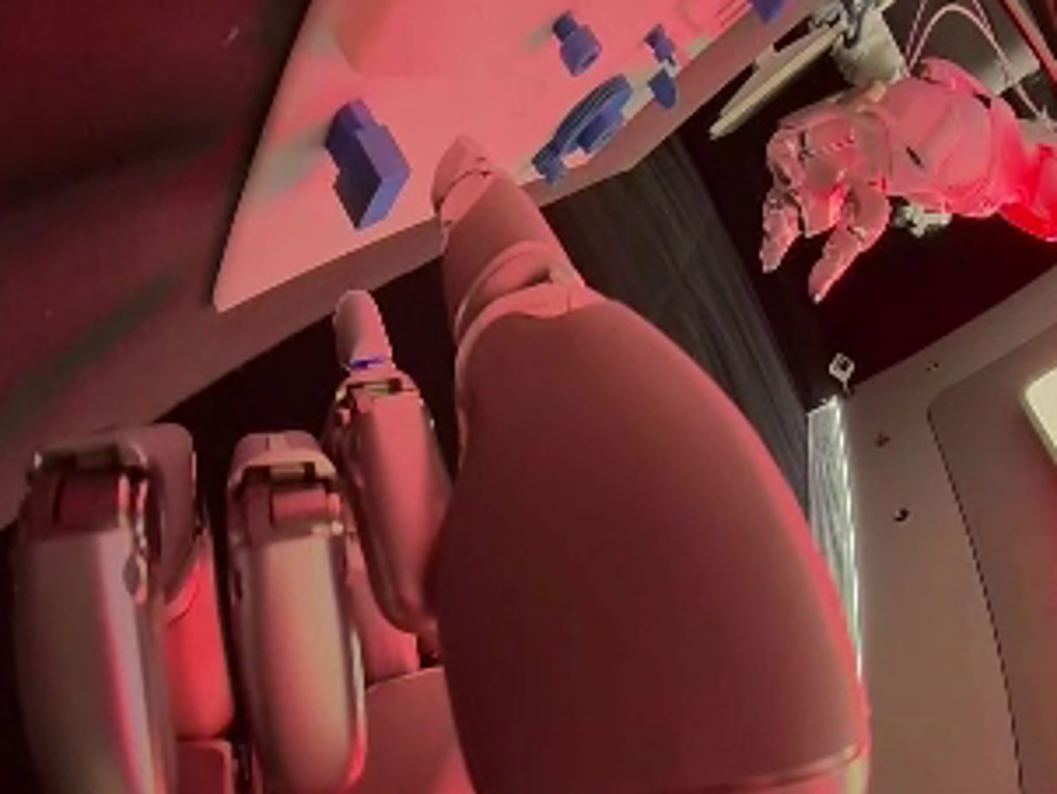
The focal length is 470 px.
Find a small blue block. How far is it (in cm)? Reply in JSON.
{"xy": [372, 169], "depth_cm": 12.5}
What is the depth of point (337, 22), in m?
0.090
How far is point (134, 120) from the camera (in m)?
0.080
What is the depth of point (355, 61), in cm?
9.2
